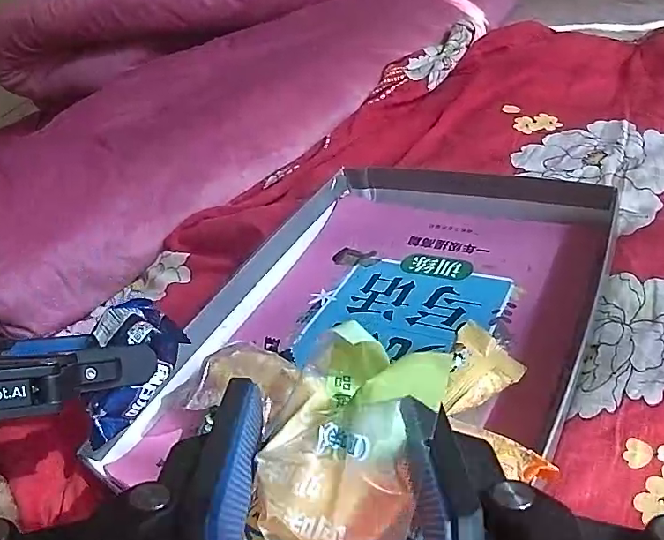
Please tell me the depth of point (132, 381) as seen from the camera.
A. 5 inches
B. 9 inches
B. 9 inches
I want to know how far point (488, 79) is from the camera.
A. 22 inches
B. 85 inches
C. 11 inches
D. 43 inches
A. 22 inches
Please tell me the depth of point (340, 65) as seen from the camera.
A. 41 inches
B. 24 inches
B. 24 inches
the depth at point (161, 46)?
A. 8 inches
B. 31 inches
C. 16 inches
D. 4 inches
B. 31 inches
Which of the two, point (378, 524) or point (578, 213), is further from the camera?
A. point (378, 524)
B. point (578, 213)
B. point (578, 213)
